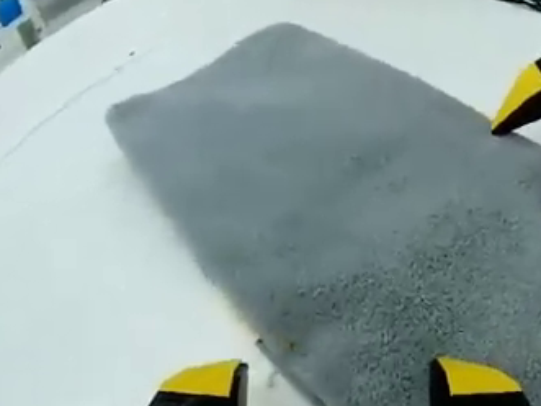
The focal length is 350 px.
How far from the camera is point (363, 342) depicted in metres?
0.12

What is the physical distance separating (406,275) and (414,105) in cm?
11.9

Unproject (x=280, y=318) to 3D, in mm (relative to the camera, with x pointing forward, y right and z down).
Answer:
(138, 3, 47)

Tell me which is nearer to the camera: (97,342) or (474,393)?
(474,393)

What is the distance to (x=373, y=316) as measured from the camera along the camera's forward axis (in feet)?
0.41

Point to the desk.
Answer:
[38, 267]

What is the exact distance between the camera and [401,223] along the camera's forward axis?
0.488ft

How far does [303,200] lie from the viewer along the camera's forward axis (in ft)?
0.56

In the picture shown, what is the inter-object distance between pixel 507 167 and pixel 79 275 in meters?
0.26

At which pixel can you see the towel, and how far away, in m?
[381, 218], 0.154 m

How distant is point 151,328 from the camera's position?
0.518 feet

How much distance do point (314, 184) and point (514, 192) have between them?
0.338 feet

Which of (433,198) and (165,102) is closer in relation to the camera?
(433,198)

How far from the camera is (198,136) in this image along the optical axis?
22.3 centimetres

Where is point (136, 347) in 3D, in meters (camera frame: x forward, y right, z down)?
(0.153, -0.070, 0.069)

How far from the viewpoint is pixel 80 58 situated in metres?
0.47

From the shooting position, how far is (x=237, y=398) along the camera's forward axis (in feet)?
0.29

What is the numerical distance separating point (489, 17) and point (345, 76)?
26.8 centimetres

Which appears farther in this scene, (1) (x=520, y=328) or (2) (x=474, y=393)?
(1) (x=520, y=328)
